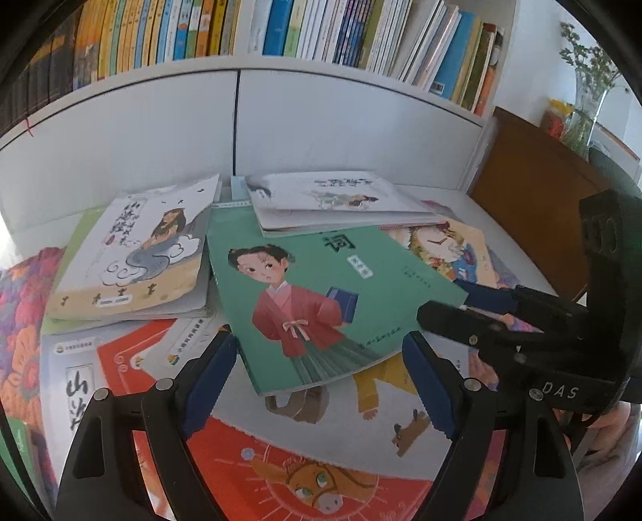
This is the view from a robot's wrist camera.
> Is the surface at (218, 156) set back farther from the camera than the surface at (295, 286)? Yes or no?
Yes.
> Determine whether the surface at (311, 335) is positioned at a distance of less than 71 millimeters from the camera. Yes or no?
No.
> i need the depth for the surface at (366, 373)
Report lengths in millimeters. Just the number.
155
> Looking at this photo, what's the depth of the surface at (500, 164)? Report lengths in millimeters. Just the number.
401
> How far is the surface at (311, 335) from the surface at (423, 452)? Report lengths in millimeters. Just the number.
111
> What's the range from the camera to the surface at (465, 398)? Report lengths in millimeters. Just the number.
63
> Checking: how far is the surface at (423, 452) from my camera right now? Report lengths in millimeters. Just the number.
116
